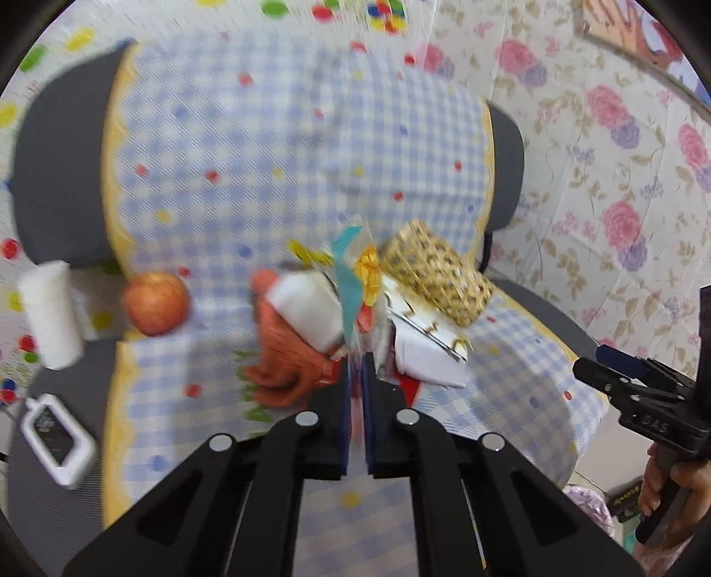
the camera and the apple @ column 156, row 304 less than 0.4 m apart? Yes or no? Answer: Yes.
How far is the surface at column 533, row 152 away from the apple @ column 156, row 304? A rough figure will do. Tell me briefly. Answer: approx 0.75 m
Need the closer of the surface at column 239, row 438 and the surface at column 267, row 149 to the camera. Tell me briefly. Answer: That would be the surface at column 239, row 438.
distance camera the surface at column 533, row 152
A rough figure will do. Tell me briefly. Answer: Roughly 0.47 m.
